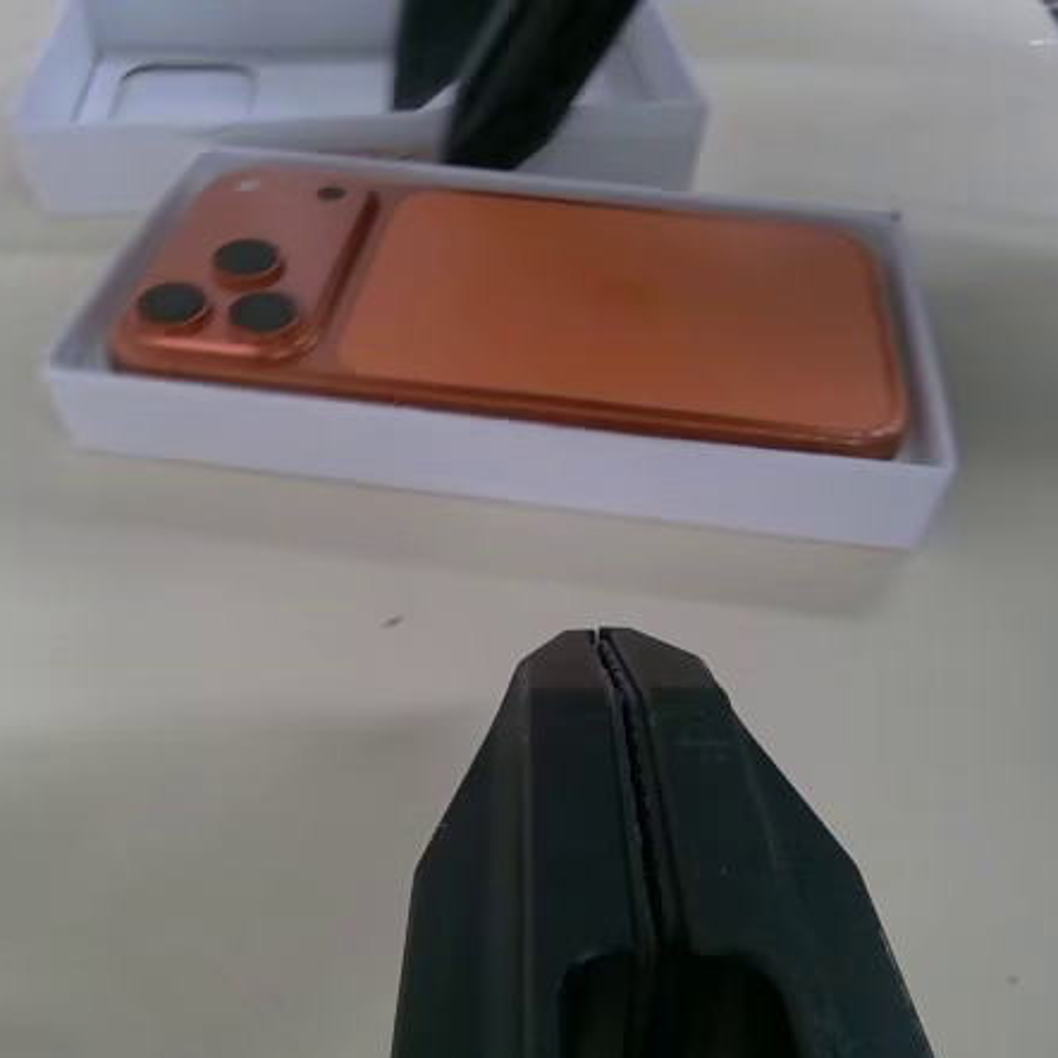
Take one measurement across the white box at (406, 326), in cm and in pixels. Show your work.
True span ≈ 16.4 cm
Edges: (92, 292), (942, 386)
Span in pixels = √((942 - 92)² + (386 - 292)²) = 855 px
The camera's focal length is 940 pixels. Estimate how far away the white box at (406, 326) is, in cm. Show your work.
Distance = focal length · true span / span in pixels = 940 · 16.4 / 855 = 18.0 cm
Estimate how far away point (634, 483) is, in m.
0.167
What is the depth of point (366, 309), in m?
0.179
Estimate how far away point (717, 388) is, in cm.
17.0
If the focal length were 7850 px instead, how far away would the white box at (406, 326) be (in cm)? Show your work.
Distance = focal length · true span / span in pixels = 7850 · 16.4 / 855 = 150.6 cm
